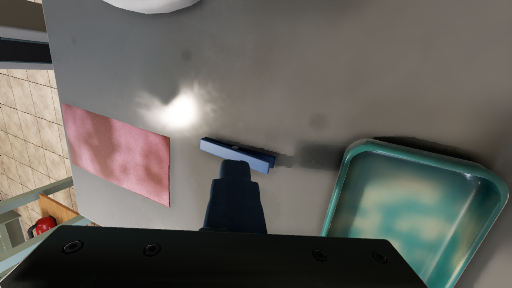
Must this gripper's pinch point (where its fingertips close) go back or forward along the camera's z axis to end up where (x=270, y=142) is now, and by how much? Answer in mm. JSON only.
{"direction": "forward", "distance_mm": 25}

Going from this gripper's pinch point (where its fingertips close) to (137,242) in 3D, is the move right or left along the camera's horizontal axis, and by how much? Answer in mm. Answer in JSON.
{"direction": "left", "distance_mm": 19}

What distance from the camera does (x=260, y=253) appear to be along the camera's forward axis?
67 millimetres

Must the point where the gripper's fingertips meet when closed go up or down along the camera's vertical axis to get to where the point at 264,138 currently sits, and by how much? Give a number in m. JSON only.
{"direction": "up", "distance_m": 0.025}

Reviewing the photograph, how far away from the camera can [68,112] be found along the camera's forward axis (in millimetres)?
285

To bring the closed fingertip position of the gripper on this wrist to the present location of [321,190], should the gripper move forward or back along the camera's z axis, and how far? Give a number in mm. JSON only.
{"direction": "forward", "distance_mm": 19}

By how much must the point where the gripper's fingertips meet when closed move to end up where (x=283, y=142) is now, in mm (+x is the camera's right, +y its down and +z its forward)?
(39, -22, 21)

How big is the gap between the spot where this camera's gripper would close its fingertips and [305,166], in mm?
60

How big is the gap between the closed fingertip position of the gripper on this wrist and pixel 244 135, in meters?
0.044

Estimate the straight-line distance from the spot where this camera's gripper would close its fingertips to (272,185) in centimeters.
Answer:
5.0

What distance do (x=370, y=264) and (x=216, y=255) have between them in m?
0.048

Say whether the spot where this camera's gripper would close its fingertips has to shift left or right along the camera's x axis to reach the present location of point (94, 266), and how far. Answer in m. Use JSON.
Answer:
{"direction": "left", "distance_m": 0.025}

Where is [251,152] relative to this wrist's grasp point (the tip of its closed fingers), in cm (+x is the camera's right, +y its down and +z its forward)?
(1.2, -1.3, 3.0)

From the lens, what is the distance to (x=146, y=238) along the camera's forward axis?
0.066 metres

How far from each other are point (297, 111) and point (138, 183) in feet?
0.705

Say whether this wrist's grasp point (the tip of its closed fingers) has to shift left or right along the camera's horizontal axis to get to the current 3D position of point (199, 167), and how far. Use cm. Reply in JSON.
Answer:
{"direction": "left", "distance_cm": 4.2}

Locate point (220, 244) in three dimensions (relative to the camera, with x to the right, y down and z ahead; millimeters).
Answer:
(-11, 31, 68)

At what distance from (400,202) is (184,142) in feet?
0.636

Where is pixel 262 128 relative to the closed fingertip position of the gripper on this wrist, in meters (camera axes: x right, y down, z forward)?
(0.022, -0.034, 0.025)

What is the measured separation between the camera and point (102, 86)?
0.818ft
